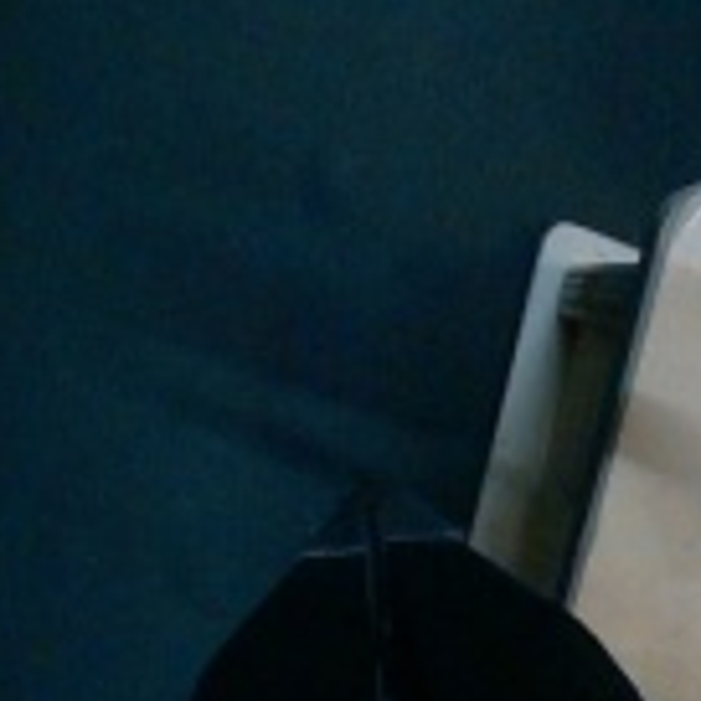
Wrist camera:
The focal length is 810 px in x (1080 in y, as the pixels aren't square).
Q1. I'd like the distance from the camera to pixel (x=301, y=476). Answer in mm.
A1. 225 millimeters.

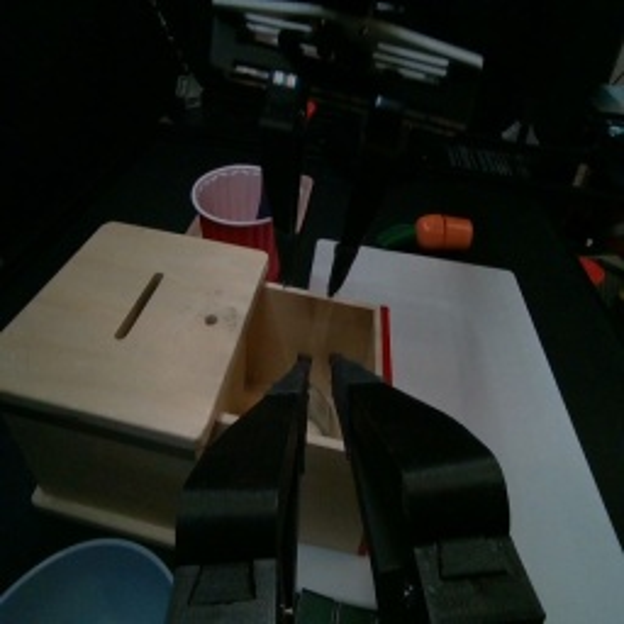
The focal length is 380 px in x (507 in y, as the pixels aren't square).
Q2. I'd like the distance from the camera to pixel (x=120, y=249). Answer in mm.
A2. 295 millimeters.

